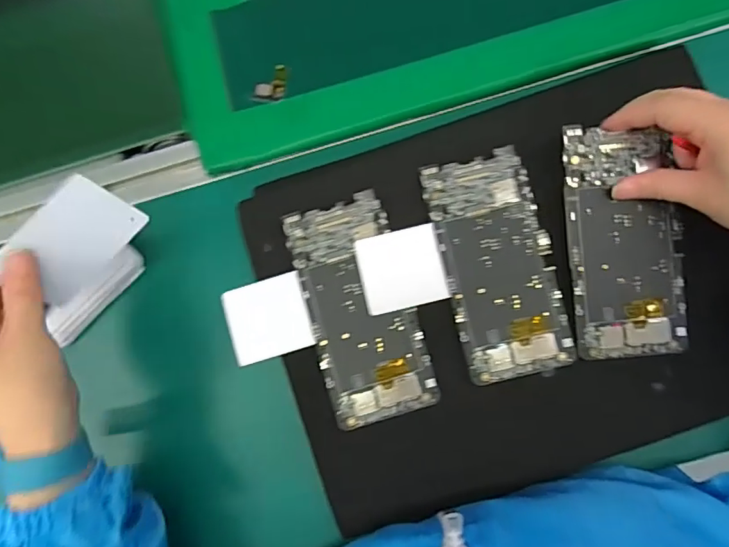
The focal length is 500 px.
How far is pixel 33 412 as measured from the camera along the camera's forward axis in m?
0.298

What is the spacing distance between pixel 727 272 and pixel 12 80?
2.091 feet

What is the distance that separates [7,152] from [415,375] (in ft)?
1.423

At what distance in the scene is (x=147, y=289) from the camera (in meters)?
0.444

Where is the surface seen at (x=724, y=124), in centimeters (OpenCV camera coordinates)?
(20.0, -8.3, 26.1)

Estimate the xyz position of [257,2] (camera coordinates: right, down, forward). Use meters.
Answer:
(-0.087, -0.224, 0.412)

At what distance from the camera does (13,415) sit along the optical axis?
0.293 meters

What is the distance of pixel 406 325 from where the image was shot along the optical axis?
1.133ft

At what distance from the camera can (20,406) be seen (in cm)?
29.4

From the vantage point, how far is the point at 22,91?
1.646ft

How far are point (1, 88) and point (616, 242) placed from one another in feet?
1.807

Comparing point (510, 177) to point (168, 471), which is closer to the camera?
point (510, 177)

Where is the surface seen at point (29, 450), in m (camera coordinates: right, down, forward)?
(-0.191, 0.101, 0.299)

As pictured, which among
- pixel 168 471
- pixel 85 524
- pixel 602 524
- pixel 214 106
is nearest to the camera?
pixel 602 524

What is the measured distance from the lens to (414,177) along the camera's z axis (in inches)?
13.92

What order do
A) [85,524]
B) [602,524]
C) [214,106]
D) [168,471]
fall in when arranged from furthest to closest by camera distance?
1. [168,471]
2. [214,106]
3. [85,524]
4. [602,524]

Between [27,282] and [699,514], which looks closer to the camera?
[699,514]

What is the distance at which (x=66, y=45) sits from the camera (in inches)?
21.49

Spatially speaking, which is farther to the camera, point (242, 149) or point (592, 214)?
point (242, 149)

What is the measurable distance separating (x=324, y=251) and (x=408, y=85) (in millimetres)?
149

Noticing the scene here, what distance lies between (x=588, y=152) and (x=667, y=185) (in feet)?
0.175

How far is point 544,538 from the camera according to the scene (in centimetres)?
25.6

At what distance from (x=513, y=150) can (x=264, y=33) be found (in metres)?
0.228
